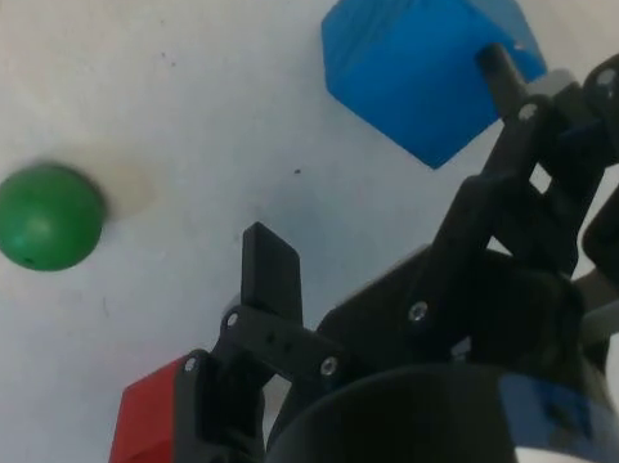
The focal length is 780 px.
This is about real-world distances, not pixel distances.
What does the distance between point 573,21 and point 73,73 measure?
18.5 centimetres

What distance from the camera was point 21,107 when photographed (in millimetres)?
309

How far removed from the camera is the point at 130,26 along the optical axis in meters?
0.287

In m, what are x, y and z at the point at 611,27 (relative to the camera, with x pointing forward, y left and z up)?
(0.293, -0.109, 0.074)

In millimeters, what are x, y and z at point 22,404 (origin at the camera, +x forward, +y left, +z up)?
(440, 163, -99)

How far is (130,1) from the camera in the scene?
0.923ft

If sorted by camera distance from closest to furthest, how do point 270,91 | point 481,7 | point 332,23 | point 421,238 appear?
point 481,7
point 332,23
point 270,91
point 421,238

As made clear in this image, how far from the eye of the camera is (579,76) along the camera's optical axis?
1.000ft

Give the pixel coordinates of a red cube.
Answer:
[146, 440]

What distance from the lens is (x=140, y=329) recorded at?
0.398 m

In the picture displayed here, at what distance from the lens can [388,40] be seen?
23.8 cm

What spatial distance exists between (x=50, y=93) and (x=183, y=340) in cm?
15.3

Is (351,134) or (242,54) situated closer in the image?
(242,54)

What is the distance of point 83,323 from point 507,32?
0.256m

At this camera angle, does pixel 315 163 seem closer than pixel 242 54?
No

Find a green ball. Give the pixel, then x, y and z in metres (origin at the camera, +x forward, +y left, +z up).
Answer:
(48, 216), at (0.301, 0.101, 0.006)

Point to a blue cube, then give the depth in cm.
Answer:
(425,50), 23.9 cm

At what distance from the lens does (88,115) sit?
0.311m

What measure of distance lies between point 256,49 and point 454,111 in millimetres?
83

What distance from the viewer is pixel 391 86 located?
0.248 m
